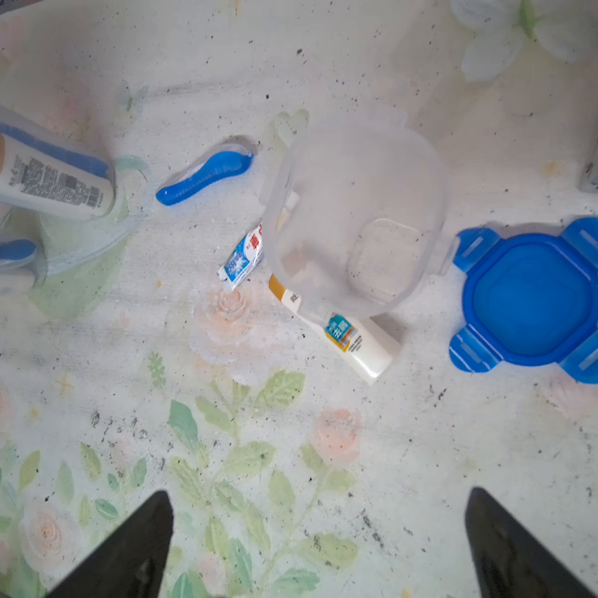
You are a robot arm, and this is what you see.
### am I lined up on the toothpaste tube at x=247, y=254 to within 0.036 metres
nope

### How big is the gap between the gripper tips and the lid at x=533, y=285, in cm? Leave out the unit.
21.9

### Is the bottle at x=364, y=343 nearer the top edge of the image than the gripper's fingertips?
yep

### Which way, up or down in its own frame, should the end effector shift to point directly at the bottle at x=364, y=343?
down

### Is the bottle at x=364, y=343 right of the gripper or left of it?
right

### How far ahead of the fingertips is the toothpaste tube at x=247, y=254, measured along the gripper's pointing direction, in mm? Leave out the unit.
234

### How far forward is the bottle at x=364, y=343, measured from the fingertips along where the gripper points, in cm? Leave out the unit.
15.7

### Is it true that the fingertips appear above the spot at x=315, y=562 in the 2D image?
yep

